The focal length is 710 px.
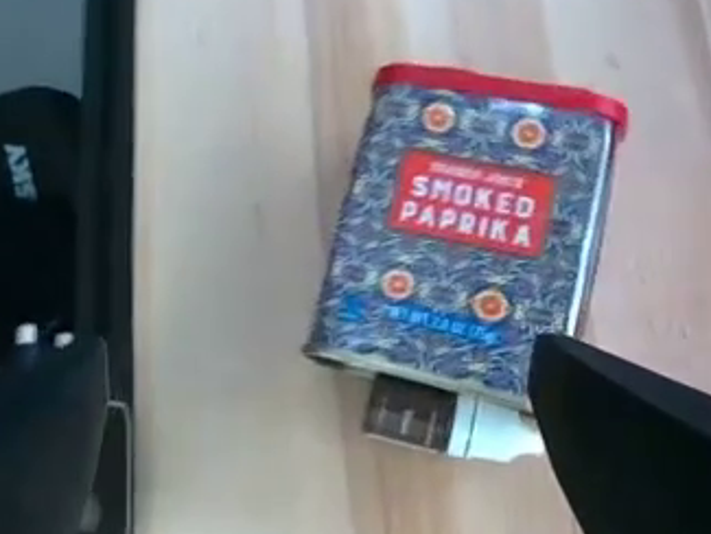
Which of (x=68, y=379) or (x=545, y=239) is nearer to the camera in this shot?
(x=68, y=379)

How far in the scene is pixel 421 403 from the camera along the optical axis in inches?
7.80

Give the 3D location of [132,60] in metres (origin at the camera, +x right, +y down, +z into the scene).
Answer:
(-0.081, -0.075, 0.250)

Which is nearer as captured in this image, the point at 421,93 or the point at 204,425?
the point at 421,93

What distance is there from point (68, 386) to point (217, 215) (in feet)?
0.496

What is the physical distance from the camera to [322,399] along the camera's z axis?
8.55 inches

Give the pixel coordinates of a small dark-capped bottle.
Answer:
(443, 423)

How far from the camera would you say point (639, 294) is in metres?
0.217

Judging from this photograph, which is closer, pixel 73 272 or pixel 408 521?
pixel 408 521

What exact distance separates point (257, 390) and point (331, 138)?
8.5cm

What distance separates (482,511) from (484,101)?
0.369 ft

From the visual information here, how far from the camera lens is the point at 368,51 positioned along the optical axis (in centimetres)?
24.2

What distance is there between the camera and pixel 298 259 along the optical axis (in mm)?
228

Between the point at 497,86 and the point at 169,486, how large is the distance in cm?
14.9

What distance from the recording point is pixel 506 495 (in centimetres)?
20.7

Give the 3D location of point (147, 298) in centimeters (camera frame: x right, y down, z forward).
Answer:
(-6.9, 1.0, 22.9)

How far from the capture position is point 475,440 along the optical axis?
195 millimetres

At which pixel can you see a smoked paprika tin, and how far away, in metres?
(462, 237), 0.179 metres

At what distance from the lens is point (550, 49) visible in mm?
237
